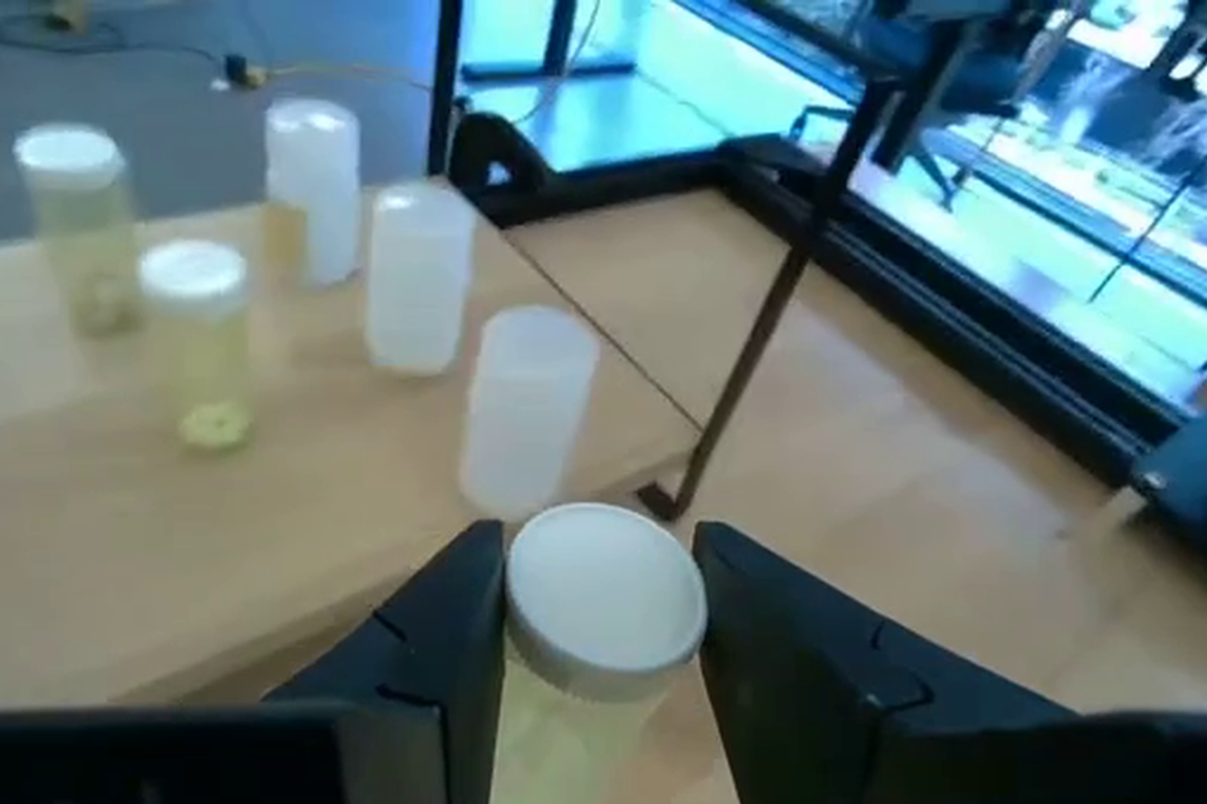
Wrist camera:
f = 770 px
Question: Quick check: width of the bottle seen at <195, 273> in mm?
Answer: 25

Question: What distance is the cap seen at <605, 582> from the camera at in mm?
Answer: 98

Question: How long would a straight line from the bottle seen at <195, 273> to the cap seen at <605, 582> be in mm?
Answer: 152

